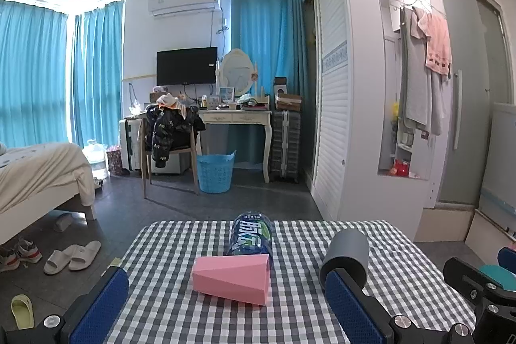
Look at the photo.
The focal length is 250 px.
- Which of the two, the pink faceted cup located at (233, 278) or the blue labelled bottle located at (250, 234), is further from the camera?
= blue labelled bottle
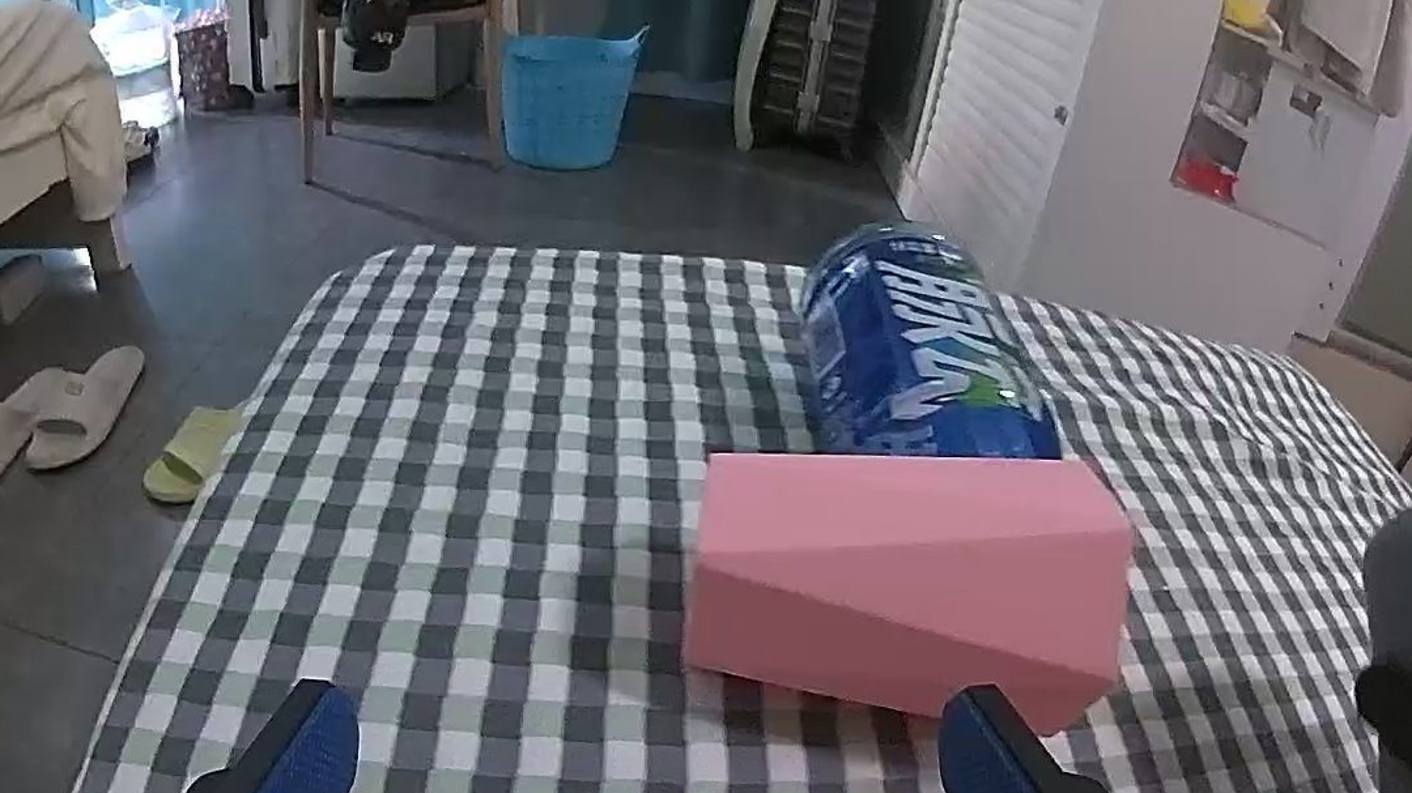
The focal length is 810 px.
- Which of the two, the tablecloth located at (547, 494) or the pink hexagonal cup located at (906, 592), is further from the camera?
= tablecloth
